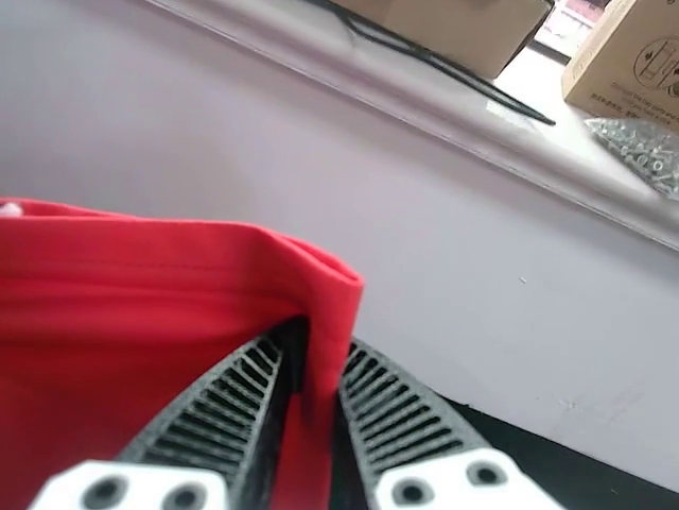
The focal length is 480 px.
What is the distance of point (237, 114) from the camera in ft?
1.08

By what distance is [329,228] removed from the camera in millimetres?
367

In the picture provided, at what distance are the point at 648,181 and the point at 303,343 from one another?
0.28 meters

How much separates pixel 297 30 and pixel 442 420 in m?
0.26

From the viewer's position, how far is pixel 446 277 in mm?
373

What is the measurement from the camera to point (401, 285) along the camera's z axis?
1.267ft

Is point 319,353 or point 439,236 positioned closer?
point 319,353

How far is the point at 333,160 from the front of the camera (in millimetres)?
336

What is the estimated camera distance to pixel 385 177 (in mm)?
337

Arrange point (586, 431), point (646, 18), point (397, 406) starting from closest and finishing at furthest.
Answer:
point (397, 406)
point (646, 18)
point (586, 431)

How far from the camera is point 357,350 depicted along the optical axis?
0.391 ft

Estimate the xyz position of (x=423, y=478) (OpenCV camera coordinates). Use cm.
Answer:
(1.1, 3.5, 7.6)

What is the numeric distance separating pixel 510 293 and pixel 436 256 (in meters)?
0.07

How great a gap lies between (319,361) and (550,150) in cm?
24.5

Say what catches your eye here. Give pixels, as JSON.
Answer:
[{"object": "white wall", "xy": [212, 126]}, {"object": "red shirt", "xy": [139, 307]}]

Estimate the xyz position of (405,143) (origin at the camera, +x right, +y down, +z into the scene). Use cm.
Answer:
(3.5, -7.5, 32.2)

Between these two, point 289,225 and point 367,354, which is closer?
point 367,354

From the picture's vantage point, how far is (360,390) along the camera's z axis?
0.348ft
